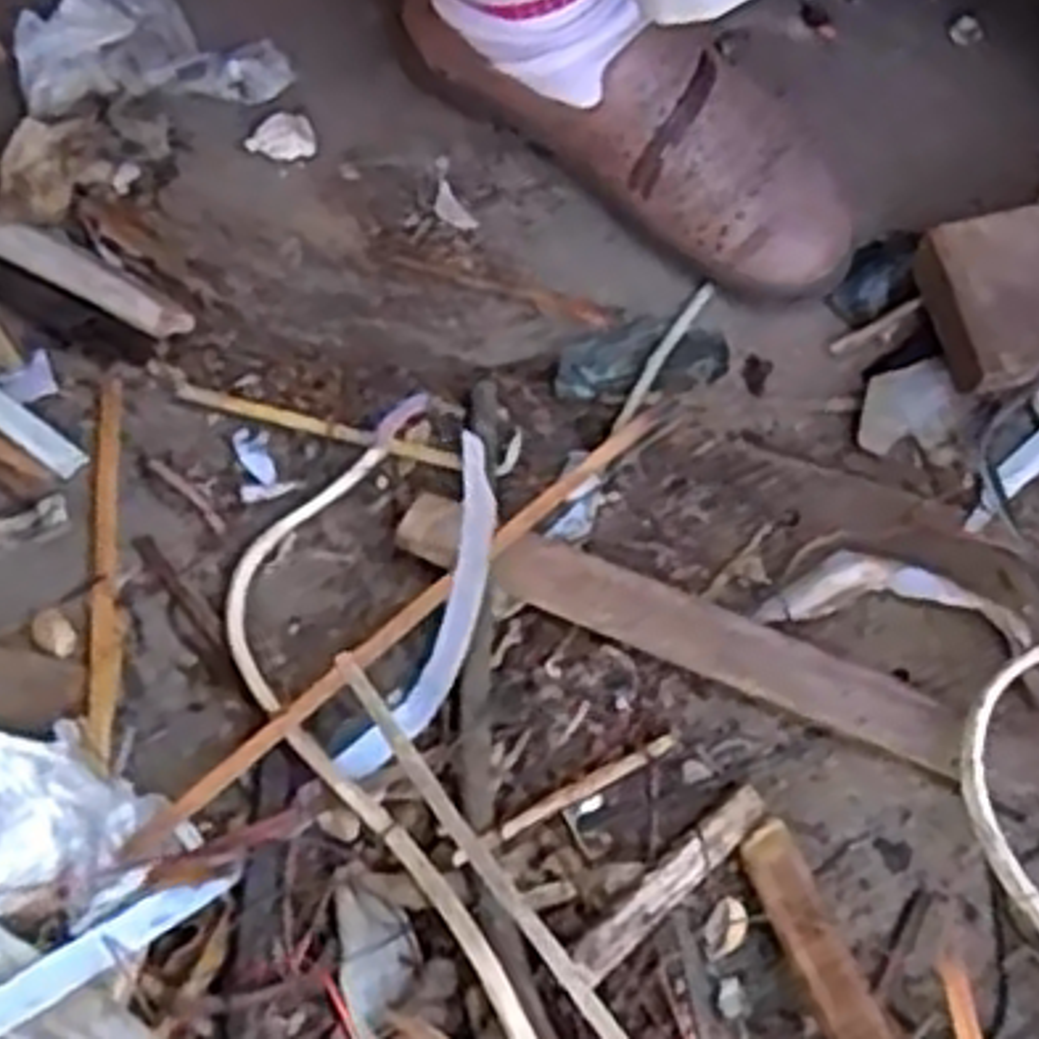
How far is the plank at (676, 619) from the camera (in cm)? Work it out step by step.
Edges: (403, 516), (956, 743)
True span ~ 21.0 cm
Span in pixels = sqrt((956 - 403)**2 + (743 - 516)**2) = 598 px
Focal length ~ 1490 px
Depth = focal length * true span / span in pixels = 1490 * 21.0 / 598 = 52.3 cm
